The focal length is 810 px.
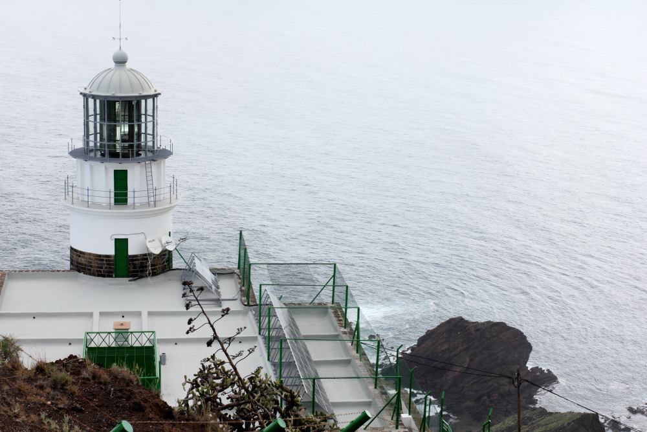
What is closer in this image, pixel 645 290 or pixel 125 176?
pixel 125 176

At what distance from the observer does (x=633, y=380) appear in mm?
63375

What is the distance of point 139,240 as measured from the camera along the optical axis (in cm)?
3164

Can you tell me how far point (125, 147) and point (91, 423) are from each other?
1825 cm

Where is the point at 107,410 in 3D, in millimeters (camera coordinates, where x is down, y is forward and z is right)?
(3746, 15727, -4164)

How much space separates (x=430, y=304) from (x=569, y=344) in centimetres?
1177

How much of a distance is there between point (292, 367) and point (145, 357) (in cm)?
468

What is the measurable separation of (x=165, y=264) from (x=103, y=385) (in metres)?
15.8

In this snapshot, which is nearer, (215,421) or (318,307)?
(215,421)

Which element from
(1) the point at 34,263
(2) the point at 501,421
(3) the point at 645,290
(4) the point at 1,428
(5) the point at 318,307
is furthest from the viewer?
(3) the point at 645,290

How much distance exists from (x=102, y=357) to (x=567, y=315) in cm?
5355

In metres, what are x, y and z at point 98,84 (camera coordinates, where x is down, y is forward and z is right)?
(-4.94, 30.67, -8.46)

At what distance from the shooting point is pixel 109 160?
3075 centimetres

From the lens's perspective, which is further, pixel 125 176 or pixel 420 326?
pixel 420 326

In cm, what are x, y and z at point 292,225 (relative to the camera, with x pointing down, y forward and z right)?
(93, 7806, -294)

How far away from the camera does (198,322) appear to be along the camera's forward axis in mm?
28797

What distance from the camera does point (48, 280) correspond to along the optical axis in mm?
32031

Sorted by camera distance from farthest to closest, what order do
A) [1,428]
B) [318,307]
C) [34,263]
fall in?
[34,263], [318,307], [1,428]

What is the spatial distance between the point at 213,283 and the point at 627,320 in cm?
5111

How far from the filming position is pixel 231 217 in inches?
3054

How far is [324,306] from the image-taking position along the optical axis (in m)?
30.3

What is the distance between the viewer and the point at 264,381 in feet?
57.8

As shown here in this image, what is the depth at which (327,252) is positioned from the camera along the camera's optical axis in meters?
72.6
